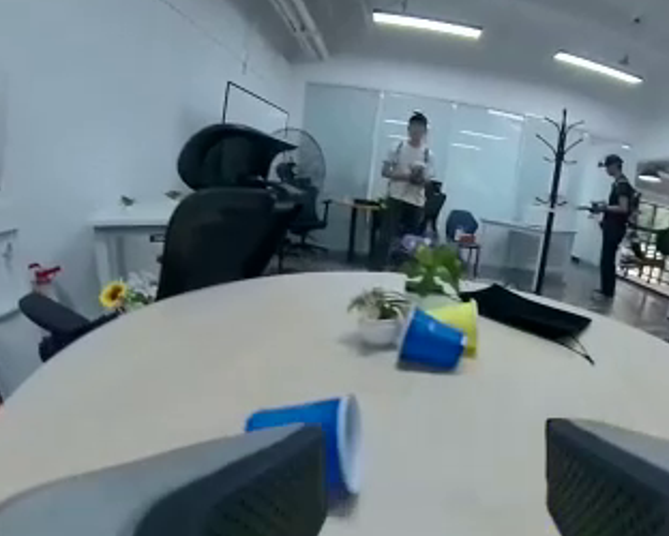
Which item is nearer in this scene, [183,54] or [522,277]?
[183,54]

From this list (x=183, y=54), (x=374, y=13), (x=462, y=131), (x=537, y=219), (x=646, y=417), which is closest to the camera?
(x=646, y=417)

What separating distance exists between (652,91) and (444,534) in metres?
6.227

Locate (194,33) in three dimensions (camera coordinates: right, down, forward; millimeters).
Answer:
(-1271, -1880, 2381)

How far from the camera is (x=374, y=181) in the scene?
4630mm

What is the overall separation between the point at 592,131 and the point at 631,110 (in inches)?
33.02

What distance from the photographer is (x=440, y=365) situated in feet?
1.253

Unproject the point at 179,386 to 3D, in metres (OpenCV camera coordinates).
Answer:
(-0.172, 0.125, 0.345)

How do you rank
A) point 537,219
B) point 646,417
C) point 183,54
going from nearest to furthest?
point 646,417
point 183,54
point 537,219

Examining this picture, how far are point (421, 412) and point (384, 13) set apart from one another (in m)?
4.077

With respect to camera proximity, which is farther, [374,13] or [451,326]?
[374,13]

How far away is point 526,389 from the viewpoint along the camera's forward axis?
1.078 feet

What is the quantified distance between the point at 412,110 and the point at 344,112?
3.290ft

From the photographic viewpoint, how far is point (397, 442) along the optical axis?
0.268 meters

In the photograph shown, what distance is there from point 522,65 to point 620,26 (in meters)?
1.505

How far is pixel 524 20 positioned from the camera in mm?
3132

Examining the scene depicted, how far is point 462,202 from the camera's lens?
431.4 cm

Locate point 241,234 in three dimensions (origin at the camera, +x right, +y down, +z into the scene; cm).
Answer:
(-21.2, -7.4, 75.5)

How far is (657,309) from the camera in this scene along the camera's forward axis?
259.4cm

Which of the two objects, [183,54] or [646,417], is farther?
[183,54]

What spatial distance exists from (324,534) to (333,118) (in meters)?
5.011

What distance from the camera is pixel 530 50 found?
11.687ft

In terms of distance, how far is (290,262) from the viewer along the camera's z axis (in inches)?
156.88
